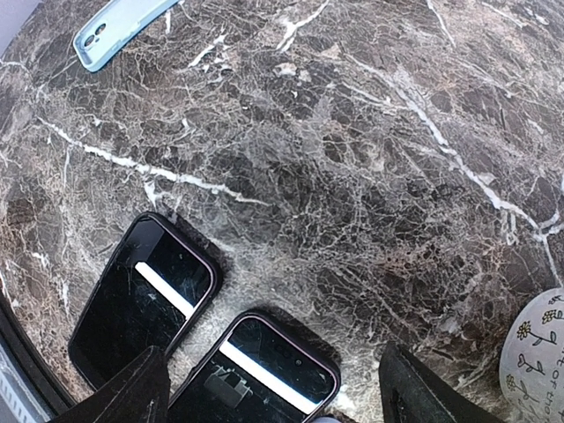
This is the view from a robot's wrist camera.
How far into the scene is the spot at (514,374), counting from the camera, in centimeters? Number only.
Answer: 11.7
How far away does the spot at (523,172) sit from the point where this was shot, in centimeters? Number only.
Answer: 15.6
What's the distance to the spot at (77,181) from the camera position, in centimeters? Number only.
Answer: 22.2
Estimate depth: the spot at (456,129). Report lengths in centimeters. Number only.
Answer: 17.0
